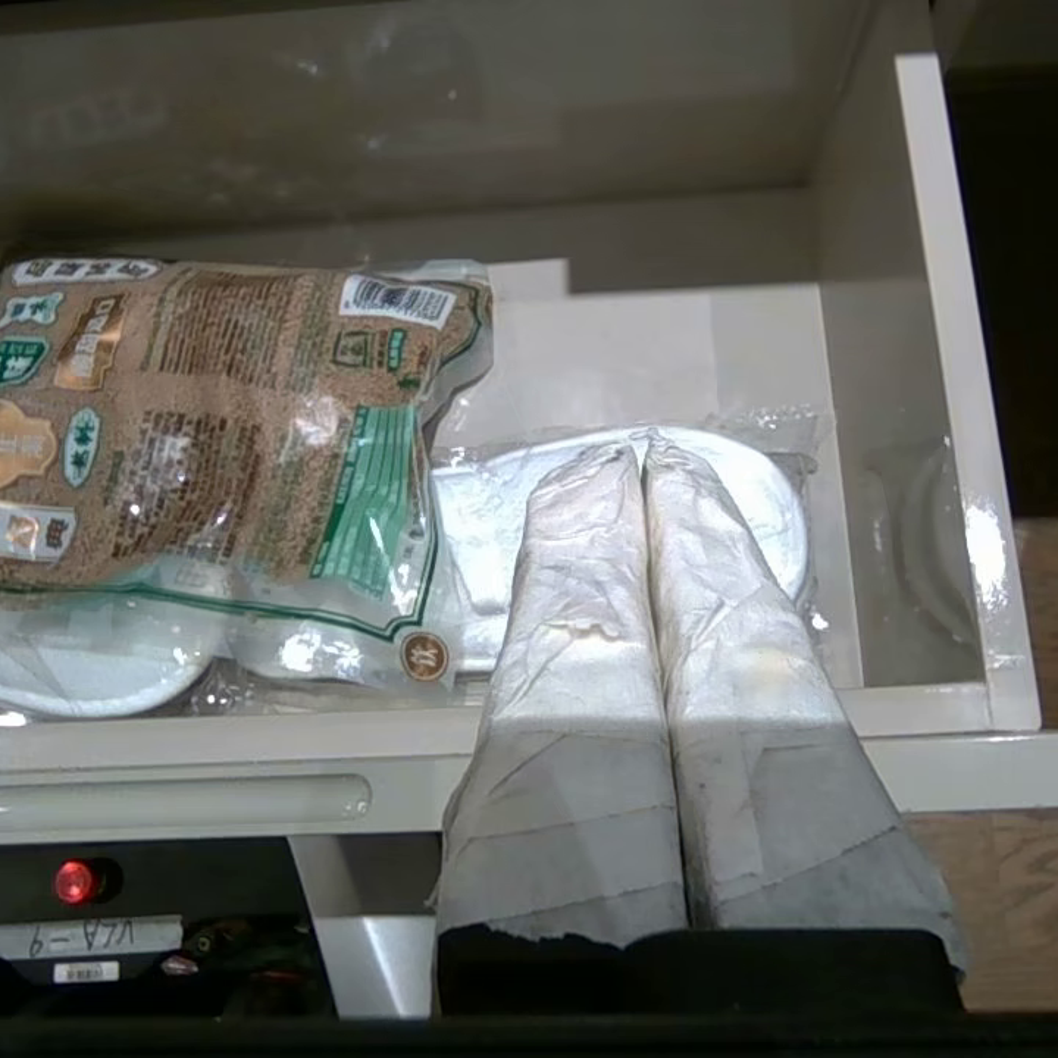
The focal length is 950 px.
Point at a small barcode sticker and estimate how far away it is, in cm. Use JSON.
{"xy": [406, 303], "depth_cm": 46.6}
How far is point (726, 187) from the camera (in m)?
0.508
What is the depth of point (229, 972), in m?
0.588
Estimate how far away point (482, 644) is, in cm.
43.4
